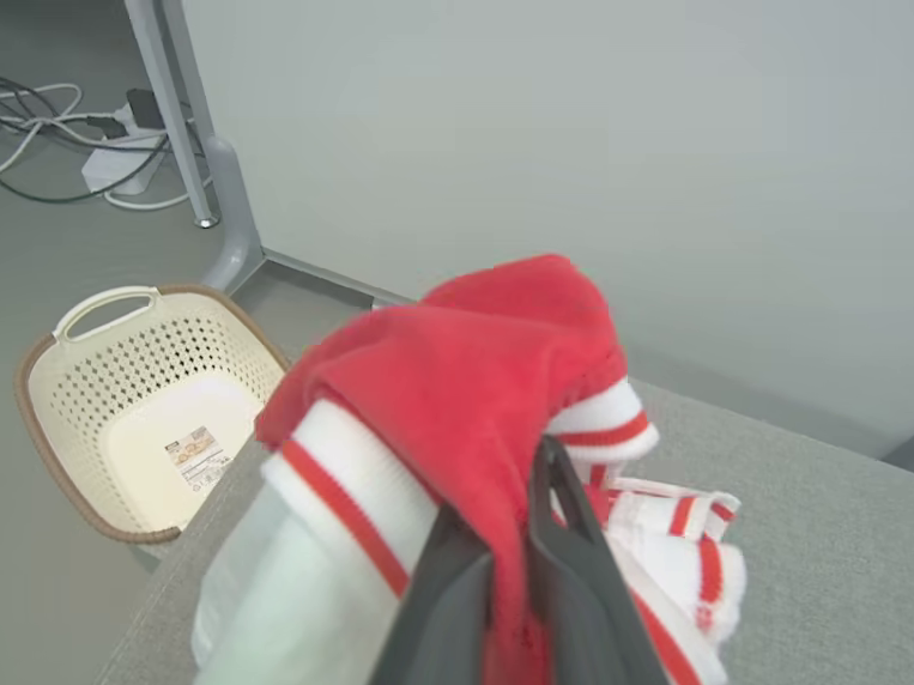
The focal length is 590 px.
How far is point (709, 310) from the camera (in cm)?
69.1
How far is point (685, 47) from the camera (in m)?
0.487
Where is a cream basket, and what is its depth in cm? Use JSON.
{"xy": [174, 347], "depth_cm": 74.6}
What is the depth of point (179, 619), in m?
0.301
